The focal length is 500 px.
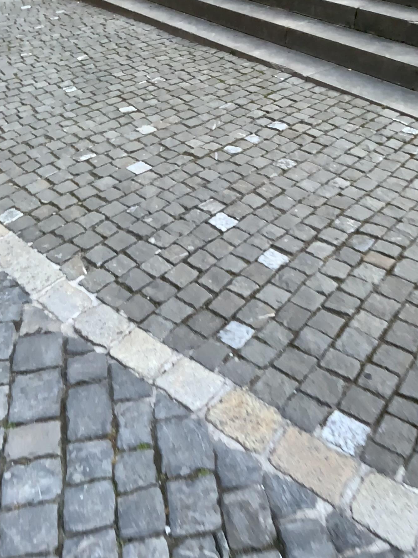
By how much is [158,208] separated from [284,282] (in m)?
0.74

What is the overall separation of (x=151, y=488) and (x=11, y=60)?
4039 mm

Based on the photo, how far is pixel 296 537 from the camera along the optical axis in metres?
1.22

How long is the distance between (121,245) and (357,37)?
2.61 m

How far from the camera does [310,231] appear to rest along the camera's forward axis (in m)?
2.13

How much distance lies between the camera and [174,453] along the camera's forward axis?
4.56 ft

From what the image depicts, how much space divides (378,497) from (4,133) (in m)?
2.86

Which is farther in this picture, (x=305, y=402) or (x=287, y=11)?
(x=287, y=11)

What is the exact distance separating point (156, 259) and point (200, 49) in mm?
2793

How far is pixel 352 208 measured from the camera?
225 cm

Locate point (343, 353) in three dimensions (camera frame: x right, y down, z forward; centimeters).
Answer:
(44, 24, 164)

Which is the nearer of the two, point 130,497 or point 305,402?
point 130,497

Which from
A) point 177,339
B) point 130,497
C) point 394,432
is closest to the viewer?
point 130,497

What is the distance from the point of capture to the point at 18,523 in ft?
4.07

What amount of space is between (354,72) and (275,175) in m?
1.45

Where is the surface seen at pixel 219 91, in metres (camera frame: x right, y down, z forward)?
(0.07, -1.28, 3.40)

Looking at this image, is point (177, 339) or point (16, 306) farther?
point (16, 306)

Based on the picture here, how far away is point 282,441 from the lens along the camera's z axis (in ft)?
4.64

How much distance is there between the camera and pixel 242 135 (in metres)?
2.85

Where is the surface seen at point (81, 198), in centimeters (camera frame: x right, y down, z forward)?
(-62, -39, 241)

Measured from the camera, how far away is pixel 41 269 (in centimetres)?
202

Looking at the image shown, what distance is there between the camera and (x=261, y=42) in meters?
3.99

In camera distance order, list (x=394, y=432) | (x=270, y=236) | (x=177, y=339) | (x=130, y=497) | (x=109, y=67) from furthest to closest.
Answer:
(x=109, y=67), (x=270, y=236), (x=177, y=339), (x=394, y=432), (x=130, y=497)
